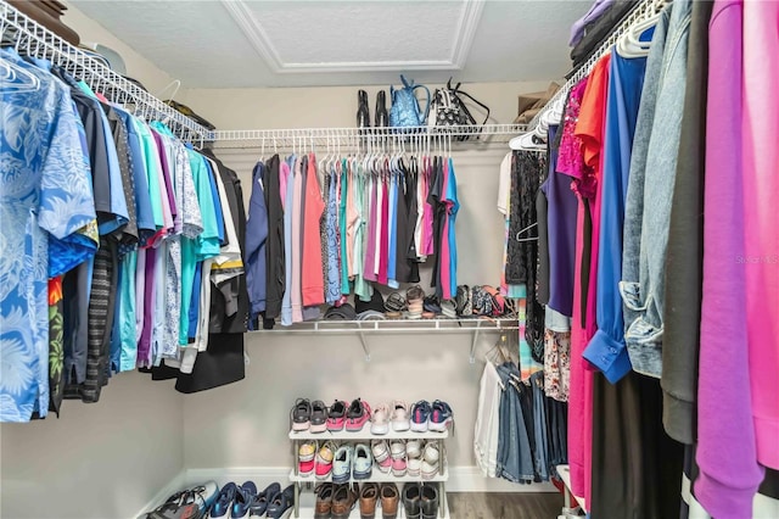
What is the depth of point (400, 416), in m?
1.863
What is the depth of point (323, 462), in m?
1.759
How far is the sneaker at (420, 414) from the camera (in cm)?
182.2
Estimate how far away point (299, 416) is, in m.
1.790
